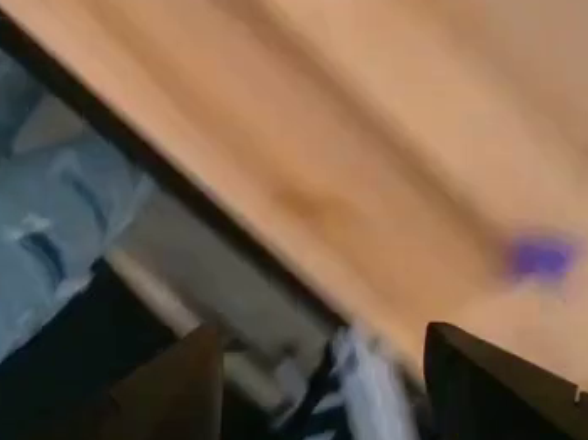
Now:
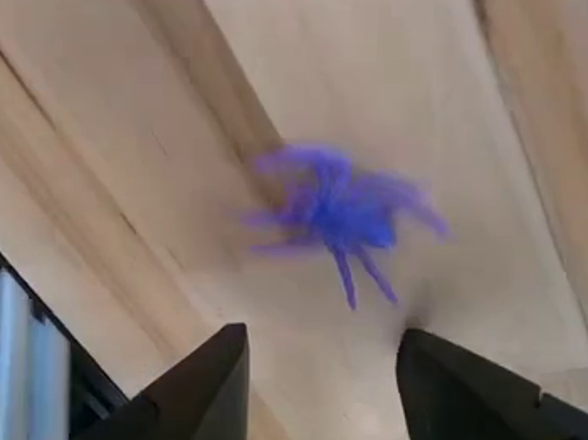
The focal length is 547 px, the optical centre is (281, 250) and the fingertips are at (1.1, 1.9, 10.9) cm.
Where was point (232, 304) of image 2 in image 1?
[494, 316]
